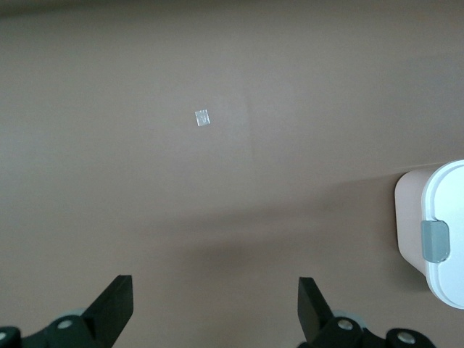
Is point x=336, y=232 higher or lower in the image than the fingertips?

Higher.

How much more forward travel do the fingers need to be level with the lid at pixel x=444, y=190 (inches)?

10.2 in.

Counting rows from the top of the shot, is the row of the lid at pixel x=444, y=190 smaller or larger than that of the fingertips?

Smaller.

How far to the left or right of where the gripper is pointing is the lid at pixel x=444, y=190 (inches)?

12.8 in right.

